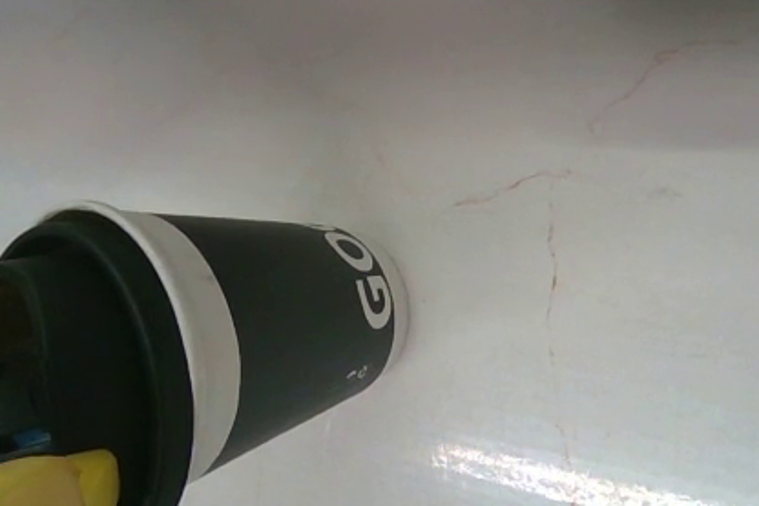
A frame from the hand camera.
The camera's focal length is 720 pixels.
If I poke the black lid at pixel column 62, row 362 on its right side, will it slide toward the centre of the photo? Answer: no
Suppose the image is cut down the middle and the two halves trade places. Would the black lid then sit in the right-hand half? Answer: yes
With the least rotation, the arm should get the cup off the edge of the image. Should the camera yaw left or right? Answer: right
